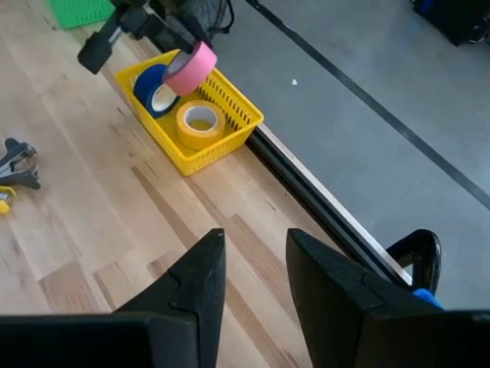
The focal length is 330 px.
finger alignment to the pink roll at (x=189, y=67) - 5.2cm to the left; 4.9cm up.
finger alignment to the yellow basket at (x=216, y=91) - 2.7cm to the left; 1.9cm up.
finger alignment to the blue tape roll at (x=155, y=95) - 10.0cm to the left; 1.7cm up.
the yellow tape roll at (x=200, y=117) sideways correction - 4.7cm to the left.
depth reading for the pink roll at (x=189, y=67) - 33.8cm.
